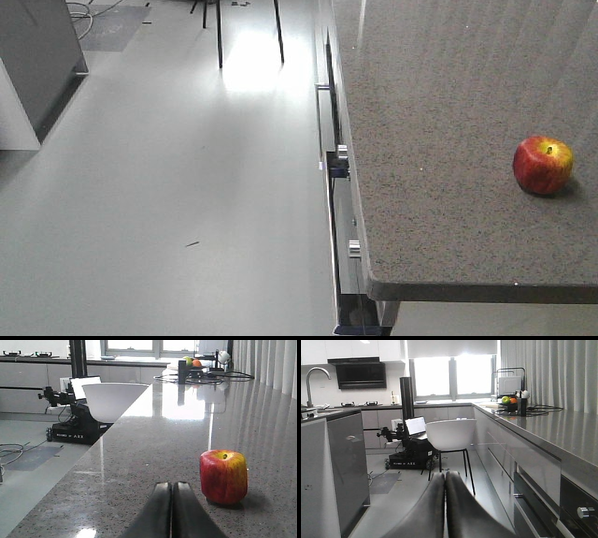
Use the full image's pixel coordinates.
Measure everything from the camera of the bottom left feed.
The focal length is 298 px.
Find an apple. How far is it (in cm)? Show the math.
Location: (224, 477)
Endpoints: (223, 449), (223, 505)
Span in pixels = 505 − 449 = 56 px
Actual span ≈ 7.6 cm
Distance from the camera = focal length × actual span / span in pixels = 298 × 7.6 / 56 = 40.4 cm
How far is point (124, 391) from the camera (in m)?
2.536
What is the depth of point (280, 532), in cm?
34.9
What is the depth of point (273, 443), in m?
0.669
